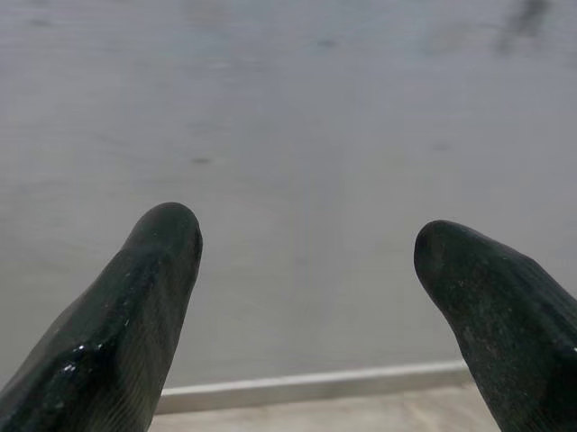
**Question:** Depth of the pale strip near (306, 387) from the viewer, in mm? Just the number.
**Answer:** 912

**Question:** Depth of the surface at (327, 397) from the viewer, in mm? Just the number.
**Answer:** 942

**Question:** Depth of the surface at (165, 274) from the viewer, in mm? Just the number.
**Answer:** 71

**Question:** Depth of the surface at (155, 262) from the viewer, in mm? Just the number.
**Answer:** 70

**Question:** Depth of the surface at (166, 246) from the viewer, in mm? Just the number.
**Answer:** 76

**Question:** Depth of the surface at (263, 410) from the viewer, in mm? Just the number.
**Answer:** 917

